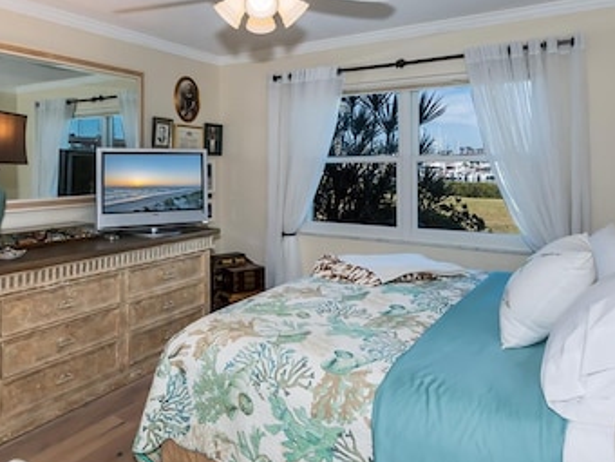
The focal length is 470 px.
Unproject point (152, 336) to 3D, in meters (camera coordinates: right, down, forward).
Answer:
(-1.05, 0.68, 3.17)

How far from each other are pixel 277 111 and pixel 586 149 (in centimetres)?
227

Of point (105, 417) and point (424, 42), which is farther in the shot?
point (424, 42)

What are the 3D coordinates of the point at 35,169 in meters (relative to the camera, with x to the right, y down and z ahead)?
(-1.76, -0.40, 2.90)

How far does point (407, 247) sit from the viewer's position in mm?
3682

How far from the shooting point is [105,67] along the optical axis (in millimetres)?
3216

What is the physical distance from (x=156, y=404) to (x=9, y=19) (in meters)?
2.48

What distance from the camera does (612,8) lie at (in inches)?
112

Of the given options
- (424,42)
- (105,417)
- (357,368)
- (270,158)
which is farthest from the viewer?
(270,158)

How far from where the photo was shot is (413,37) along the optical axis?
3393 mm

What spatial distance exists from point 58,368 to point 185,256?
3.54 ft

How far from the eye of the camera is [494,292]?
2.44 meters

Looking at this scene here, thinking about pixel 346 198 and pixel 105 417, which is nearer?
pixel 105 417

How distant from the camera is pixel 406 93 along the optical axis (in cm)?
361

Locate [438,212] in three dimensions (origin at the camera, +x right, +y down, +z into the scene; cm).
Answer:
(100, -16, 364)

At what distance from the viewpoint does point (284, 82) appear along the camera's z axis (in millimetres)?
3845

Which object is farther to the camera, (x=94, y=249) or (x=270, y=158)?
(x=270, y=158)

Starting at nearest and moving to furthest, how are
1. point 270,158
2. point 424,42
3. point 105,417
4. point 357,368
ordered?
point 357,368
point 105,417
point 424,42
point 270,158

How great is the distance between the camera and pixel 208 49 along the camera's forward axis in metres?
3.92

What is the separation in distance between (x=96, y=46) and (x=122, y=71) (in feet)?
0.79

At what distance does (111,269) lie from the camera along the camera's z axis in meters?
2.84

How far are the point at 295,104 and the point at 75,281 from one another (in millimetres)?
2164

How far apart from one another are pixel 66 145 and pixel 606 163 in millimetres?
3500
